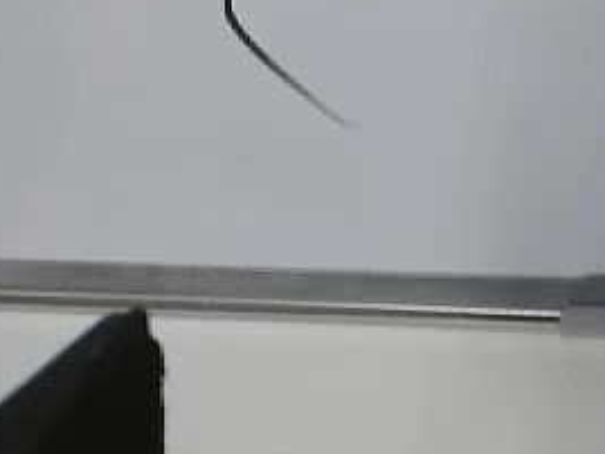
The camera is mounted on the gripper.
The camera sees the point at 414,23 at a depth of 0.407 meters.
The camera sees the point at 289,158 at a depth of 0.407 meters.
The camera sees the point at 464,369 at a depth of 0.378 meters.
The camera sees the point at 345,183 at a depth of 0.399 meters.
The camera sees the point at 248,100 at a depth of 0.417 meters.
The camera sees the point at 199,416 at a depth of 0.400 meters.
